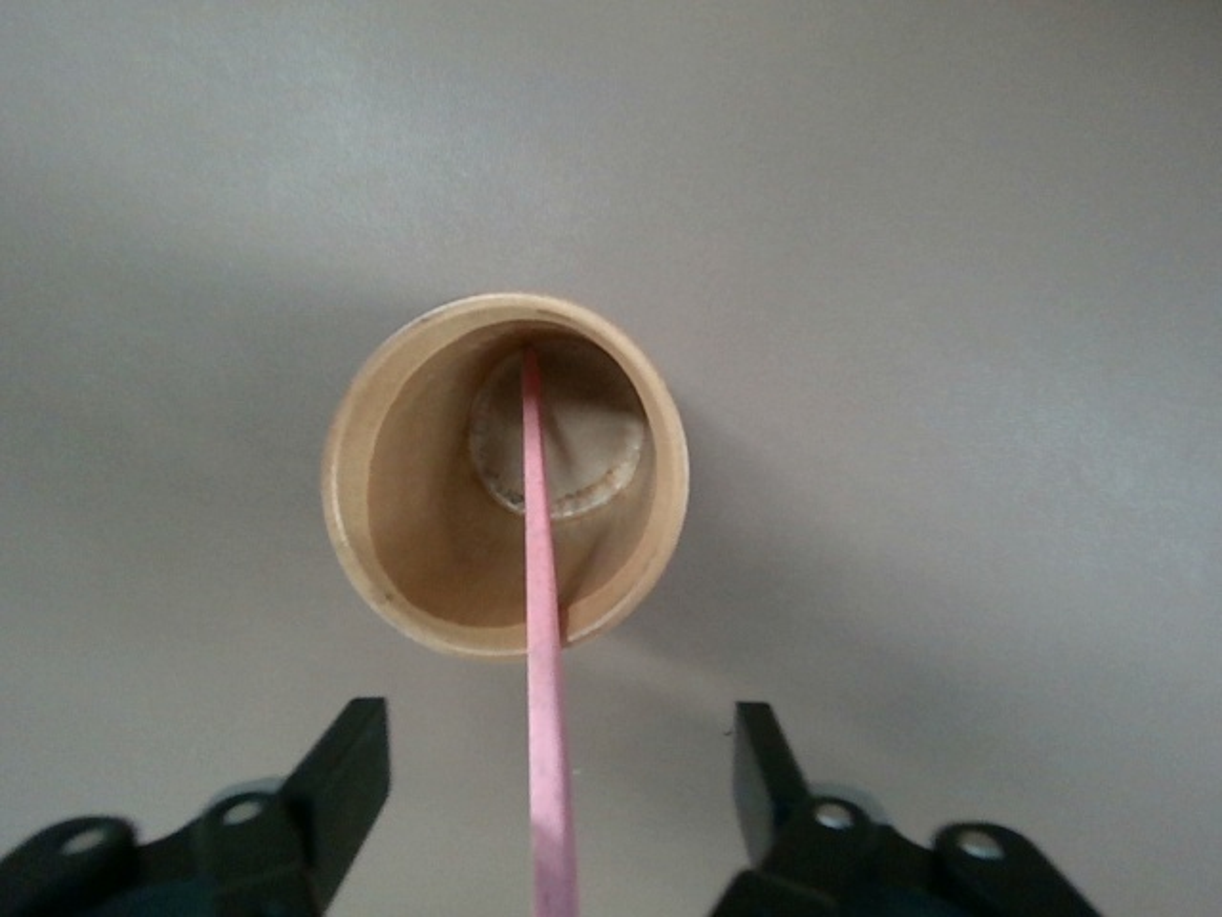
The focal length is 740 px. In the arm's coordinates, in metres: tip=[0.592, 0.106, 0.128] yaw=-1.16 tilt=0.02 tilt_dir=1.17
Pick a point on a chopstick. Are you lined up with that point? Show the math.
Chopstick: pixel (547, 669)
Spot straight below the gripper: (567, 730)
Gap right in the picture ≈ -0.004 m
Gap up in the picture ≈ 0.018 m
Picture right, in the arm's axes = (cos(yaw), sin(yaw)) = (cos(-1.16), sin(-1.16)) = (0.399, -0.917)
Picture up, in the arm's axes = (-sin(yaw), cos(yaw)) = (0.917, 0.399)
Move = gap right × picture right + gap up × picture up = -0.004 × (0.399, -0.917) + 0.018 × (0.917, 0.399) = (0.015, 0.011) m
Goal = tip + move = (0.592, 0.106) + (0.015, 0.011) = (0.607, 0.117) m
Length of the move = √(0.015² + 0.011²) = 0.019 m
Lined up (within 0.02 m)? 0.019 < 0.02, so yes
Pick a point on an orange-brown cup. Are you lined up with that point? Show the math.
Orange-brown cup: pixel (392, 516)
Spot straight below the gripper: (567, 730)
Gap right in the picture ≈ -0.045 m
Gap up in the picture ≈ 0.044 m
Picture right, in the arm's axes = (cos(yaw), sin(yaw)) = (cos(-1.16), sin(-1.16)) = (0.399, -0.917)
Picture up, in the arm's axes = (-sin(yaw), cos(yaw)) = (0.917, 0.399)
Move = gap right × picture right + gap up × picture up = -0.045 × (0.399, -0.917) + 0.044 × (0.917, 0.399) = (0.022, 0.059) m
Goal = tip + move = (0.592, 0.106) + (0.022, 0.059) = (0.614, 0.165) m
Length of the move = √(0.022² + 0.059²) = 0.063 m
Lined up (within 0.02 m)? 0.063 ≥ 0.02, so no
